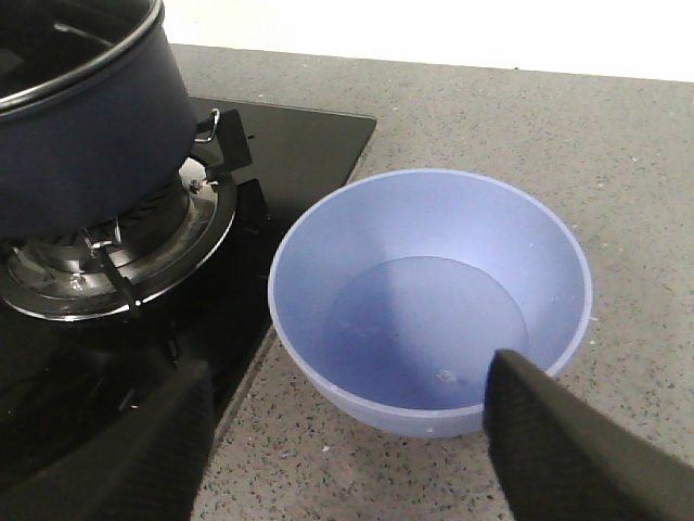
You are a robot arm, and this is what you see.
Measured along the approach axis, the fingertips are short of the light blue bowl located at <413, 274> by 20.0 centimetres.
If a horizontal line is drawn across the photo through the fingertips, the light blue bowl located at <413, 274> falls above it.
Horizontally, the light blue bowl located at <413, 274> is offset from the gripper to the right.
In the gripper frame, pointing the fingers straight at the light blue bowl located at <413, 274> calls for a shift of 4.1 centimetres right and 5.7 centimetres down.
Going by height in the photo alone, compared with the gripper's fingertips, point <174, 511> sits lower.
